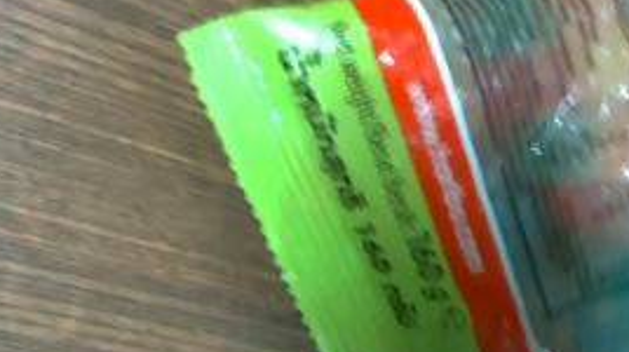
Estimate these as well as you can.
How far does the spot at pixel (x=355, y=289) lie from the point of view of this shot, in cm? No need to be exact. 12
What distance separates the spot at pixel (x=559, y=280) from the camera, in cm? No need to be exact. 13
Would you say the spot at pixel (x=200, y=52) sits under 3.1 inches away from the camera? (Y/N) N
